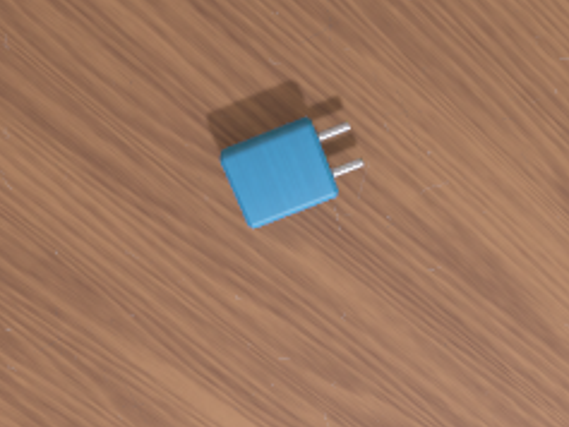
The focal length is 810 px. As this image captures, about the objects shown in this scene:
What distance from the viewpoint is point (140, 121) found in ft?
1.289

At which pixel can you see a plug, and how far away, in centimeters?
(282, 171), 38.5 centimeters

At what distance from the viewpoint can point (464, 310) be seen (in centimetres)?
42.4

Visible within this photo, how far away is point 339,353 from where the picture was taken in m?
0.430

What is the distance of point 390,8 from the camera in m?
0.380

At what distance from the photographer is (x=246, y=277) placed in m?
0.416

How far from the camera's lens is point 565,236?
0.413m
